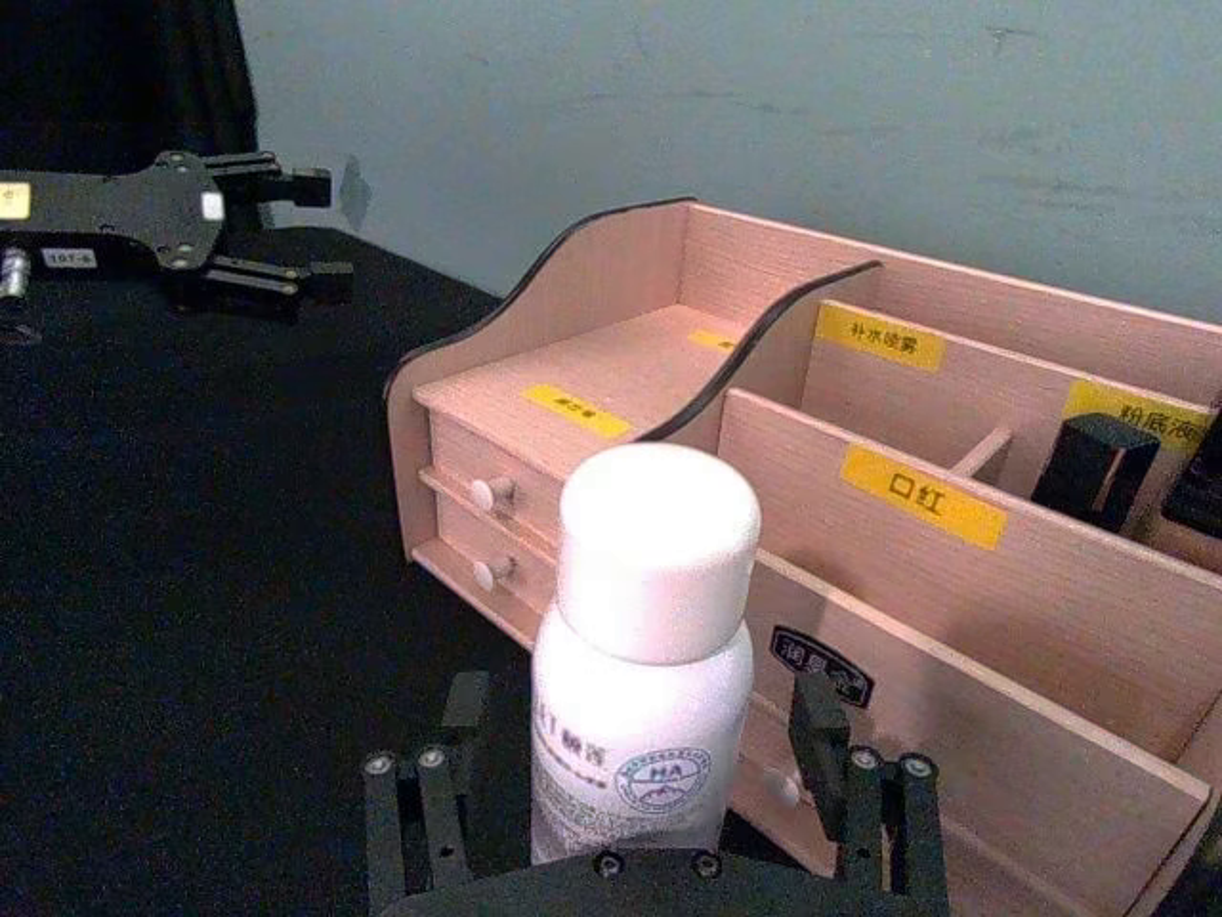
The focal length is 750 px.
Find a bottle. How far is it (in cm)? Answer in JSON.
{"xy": [642, 648], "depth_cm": 12.8}
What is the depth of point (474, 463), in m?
0.296
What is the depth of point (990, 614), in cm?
22.4
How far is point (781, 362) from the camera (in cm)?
28.9
